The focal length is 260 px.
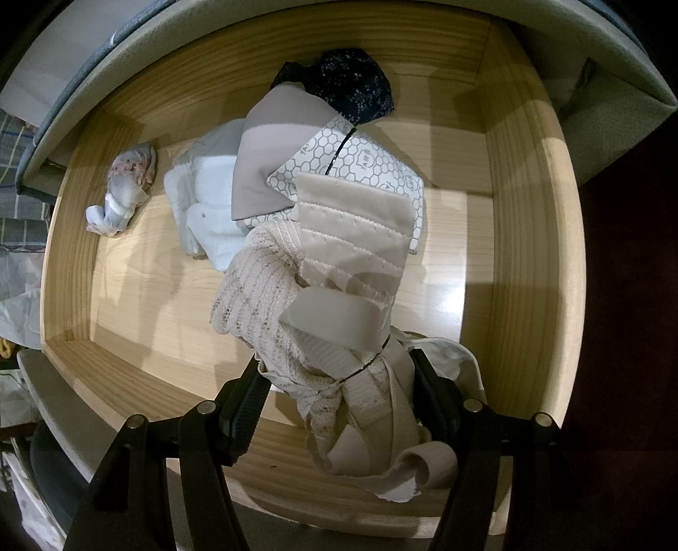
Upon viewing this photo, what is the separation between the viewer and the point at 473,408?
0.228ft

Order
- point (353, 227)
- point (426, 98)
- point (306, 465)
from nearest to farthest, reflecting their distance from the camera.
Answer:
1. point (353, 227)
2. point (306, 465)
3. point (426, 98)

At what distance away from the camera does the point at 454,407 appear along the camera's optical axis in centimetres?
7.2

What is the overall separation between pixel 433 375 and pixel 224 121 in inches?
9.36

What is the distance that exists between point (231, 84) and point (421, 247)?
0.752 feet

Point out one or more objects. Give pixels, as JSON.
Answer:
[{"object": "honeycomb-print packet", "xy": [373, 169]}, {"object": "dark speckled garment", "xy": [352, 84]}, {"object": "beige lace undergarment", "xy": [305, 296]}, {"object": "white folded garment", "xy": [204, 212]}, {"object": "wooden drawer", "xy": [530, 237]}]

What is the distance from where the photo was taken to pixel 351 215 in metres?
0.08

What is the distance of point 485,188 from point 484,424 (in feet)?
0.44

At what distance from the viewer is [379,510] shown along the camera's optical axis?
8.0cm

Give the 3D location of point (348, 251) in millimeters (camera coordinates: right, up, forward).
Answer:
(3, 11, 83)

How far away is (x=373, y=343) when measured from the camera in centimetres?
8.2

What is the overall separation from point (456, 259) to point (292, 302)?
10.2 centimetres

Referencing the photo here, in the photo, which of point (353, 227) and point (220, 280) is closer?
point (353, 227)

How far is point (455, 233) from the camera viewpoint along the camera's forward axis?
0.14 meters

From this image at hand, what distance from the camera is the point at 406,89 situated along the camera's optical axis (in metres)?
0.15

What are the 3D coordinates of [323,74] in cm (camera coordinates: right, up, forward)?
(-1.0, 14.2, 13.2)

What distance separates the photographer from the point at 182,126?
0.19 m

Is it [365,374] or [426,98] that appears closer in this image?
[365,374]
